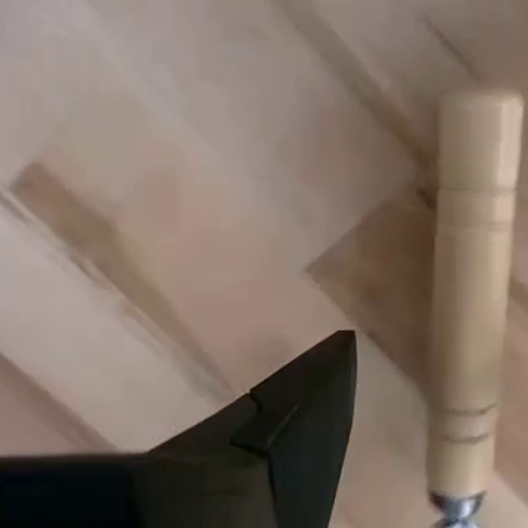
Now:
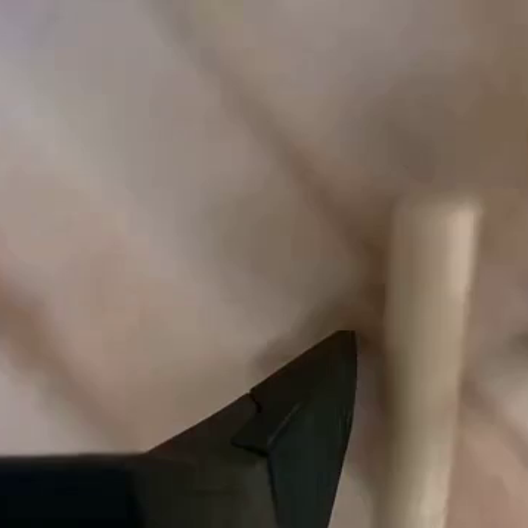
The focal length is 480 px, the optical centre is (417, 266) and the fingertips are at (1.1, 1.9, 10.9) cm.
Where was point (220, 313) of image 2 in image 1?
[279, 221]
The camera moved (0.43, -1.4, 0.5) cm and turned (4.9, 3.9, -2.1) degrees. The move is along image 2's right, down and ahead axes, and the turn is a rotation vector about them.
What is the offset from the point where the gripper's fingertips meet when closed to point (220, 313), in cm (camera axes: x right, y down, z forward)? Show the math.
In image 1: (279, 221)
Lens distortion: small
Without the rotation = (279, 221) rotated by (-4.9, -3.9, 2.1) degrees = (245, 256)
Shift in y = 256 - 313 = -57 px
Pixels from centre = 256 - 266 = -10 px
Depth = (focal length * move down - pixels from centre * move ahead) / shift = (480 * (-1.4) - (-10) * 0.5) / (-57) = (-672 - (-5)) / (-57) = -667 / (-57) = 11.7 cm
Right of the camera = (x - centre x) * depth / focal length = (220 - 417) * 11.7 / 480 = -4.8 cm
Down from the camera = (y - centre y) * depth / focal length = (313 - 266) * 11.7 / 480 = 1.1 cm
Offset = (right, down, depth) - fingertips = (-4.8, 1.1, 11.7) - (1.1, 1.9, 10.9) = (-5.9, -0.8, 0.8) cm
Would the fingertips close on that exact spot? no
